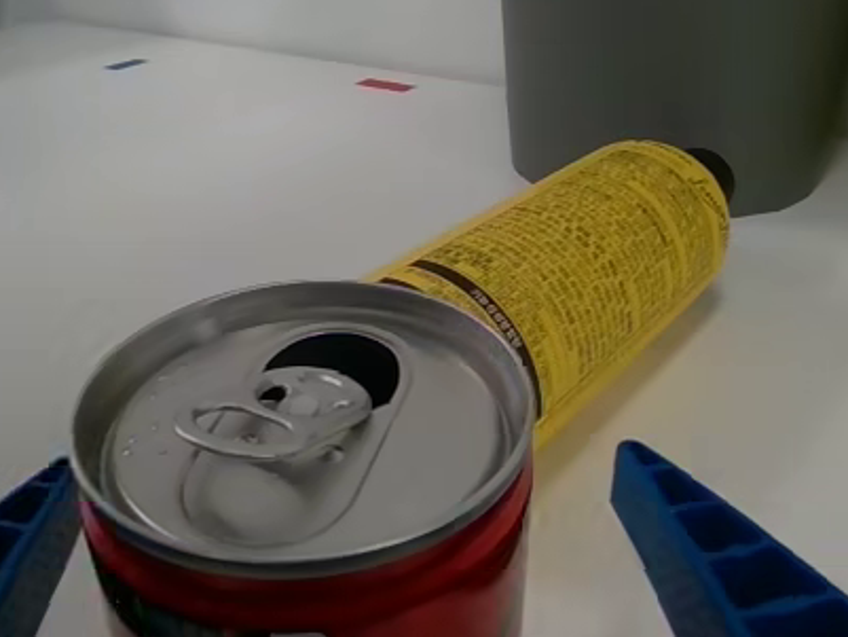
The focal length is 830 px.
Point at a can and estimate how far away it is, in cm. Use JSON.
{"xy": [311, 566], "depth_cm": 7.3}
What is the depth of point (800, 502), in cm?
21.5
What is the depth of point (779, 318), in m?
0.298
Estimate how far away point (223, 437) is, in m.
0.091
